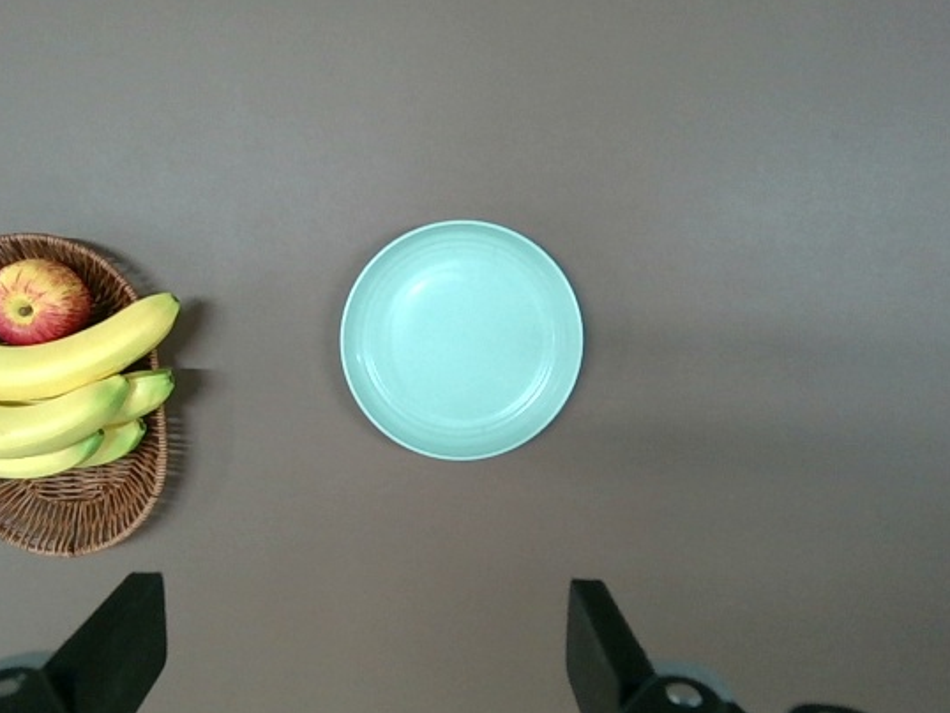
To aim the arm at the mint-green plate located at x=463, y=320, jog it 5.3 centimeters to the right and 5.8 centimeters up.
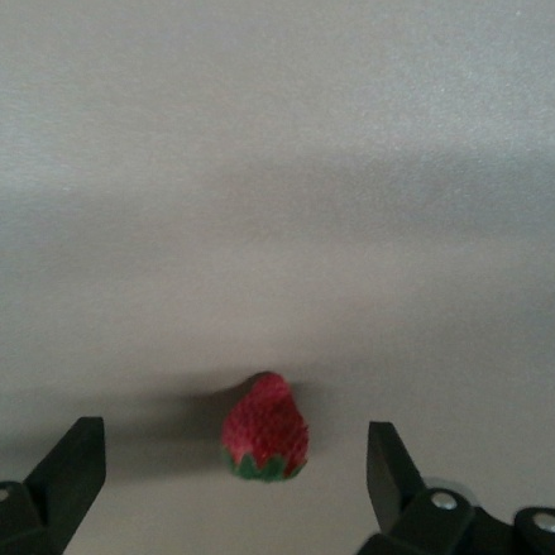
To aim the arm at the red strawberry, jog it 1.0 centimeters to the right and 0.8 centimeters up.
